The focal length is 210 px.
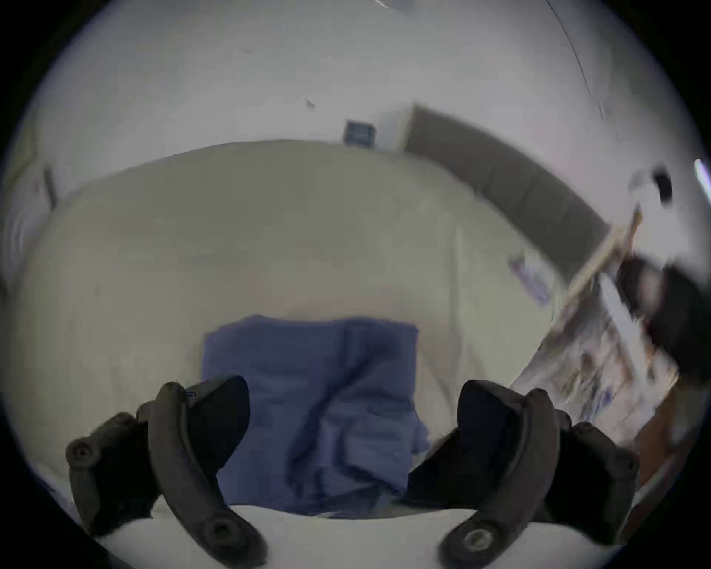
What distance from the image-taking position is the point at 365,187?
56.4 centimetres

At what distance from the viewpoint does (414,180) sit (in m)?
0.750

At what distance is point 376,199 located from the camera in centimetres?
52.5

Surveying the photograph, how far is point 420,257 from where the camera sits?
0.405m

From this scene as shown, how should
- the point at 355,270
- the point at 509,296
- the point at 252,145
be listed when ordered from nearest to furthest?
the point at 355,270 → the point at 509,296 → the point at 252,145

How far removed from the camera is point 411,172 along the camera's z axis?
2.761 feet

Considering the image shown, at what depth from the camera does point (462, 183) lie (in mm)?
800

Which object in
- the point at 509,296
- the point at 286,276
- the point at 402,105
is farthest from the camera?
the point at 402,105

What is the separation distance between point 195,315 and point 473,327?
1.321 feet

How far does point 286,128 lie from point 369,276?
0.983 meters

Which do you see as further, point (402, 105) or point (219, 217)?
point (402, 105)

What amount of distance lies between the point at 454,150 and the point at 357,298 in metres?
0.952

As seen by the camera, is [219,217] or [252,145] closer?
[219,217]

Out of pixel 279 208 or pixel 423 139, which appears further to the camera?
pixel 423 139

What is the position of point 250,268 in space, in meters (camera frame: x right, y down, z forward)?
(-0.144, -0.024, 0.263)

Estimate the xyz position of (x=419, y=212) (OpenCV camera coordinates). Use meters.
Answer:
(0.179, -0.206, 0.549)

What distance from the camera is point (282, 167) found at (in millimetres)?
531

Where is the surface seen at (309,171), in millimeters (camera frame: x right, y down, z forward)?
(-136, -336, 553)

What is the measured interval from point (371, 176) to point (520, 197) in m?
0.580

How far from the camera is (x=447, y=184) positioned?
2.798 ft

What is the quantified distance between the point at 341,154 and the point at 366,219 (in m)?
0.580

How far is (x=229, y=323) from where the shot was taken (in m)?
0.203

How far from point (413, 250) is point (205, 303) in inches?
14.54
